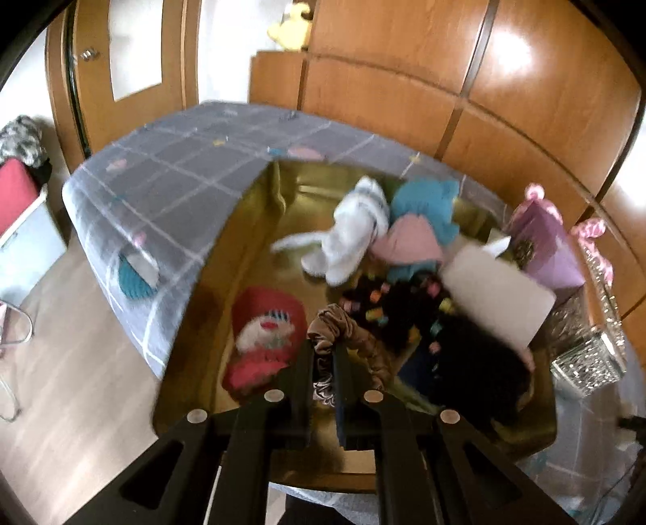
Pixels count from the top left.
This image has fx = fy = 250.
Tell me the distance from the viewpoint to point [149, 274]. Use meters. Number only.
0.199
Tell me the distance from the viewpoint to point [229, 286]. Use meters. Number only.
0.196
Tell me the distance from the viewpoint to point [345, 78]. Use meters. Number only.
0.444
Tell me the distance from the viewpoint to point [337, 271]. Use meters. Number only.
0.192
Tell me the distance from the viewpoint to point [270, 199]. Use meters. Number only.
0.270
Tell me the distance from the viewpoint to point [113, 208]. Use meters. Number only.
0.248
